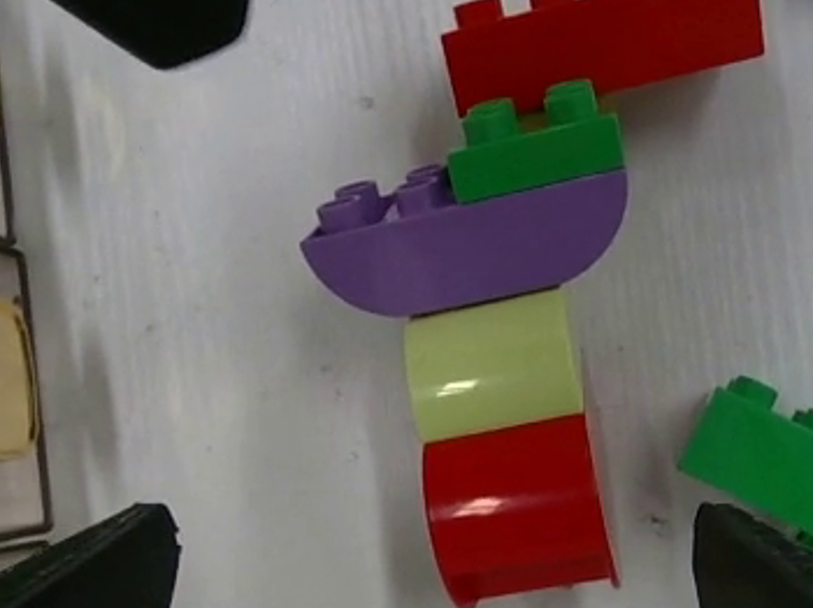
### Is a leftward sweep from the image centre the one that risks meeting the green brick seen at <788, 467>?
no

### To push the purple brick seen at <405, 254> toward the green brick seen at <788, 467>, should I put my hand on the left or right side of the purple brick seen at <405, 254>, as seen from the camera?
left

